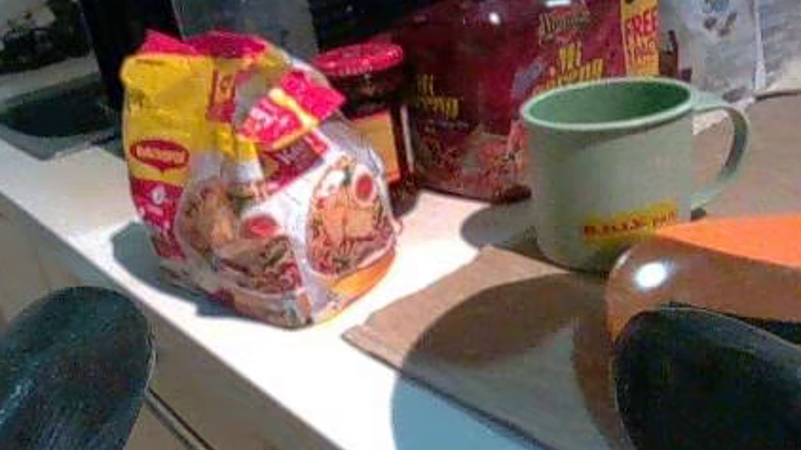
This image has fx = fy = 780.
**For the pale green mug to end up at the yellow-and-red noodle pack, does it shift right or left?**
Left.

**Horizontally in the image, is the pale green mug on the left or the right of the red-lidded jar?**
Right.

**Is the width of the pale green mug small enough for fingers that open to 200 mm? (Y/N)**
Y.

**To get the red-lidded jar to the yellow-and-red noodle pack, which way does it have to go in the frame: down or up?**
Down.

